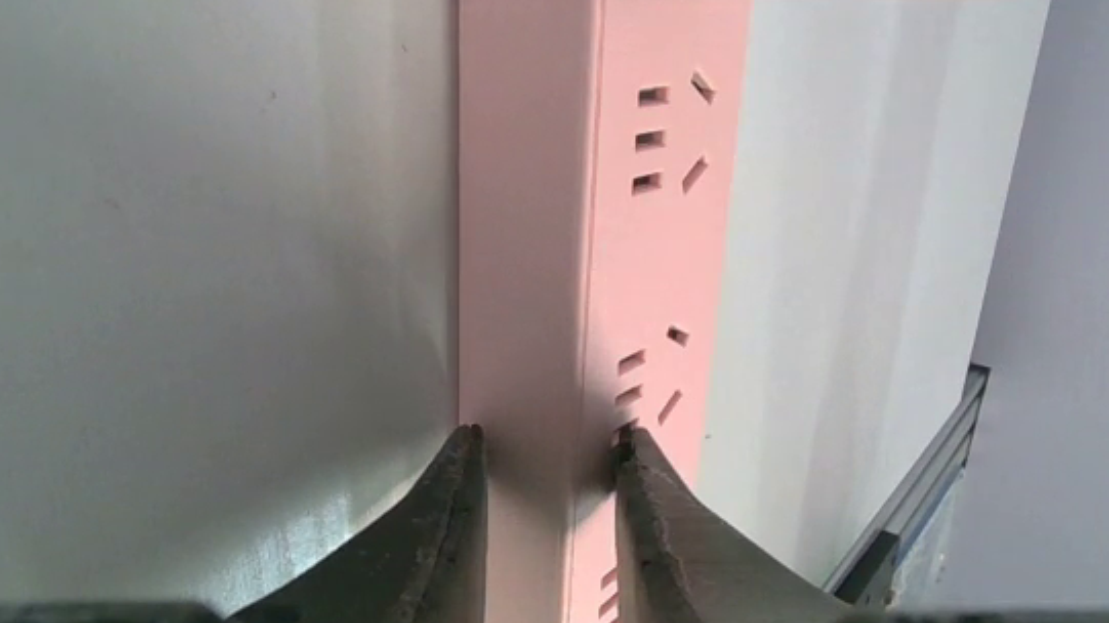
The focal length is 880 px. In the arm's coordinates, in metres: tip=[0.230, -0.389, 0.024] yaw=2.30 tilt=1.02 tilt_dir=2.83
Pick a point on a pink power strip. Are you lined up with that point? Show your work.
Pink power strip: at (603, 56)
Where the gripper would land if it went straight down: (552, 446)
Offset right in the image ≈ -0.001 m
Offset up in the image ≈ 0.064 m
Image right, in the arm's axes = (cos(yaw), sin(yaw)) = (cos(2.30), sin(2.30)) = (-0.666, 0.746)
Image up, in the arm's axes = (-sin(yaw), cos(yaw)) = (-0.746, -0.666)
Move = offset right × image right + offset up × image up = -0.001 × (-0.666, 0.746) + 0.064 × (-0.746, -0.666) = (-0.047, -0.043) m
Goal = tip + move = (0.230, -0.389) + (-0.047, -0.043) = (0.183, -0.432) m
Length of the move = √((-0.047)² + (-0.043)²) = 0.064 m
Lined up (within 0.02 m)? 0.064 ≥ 0.02, so no
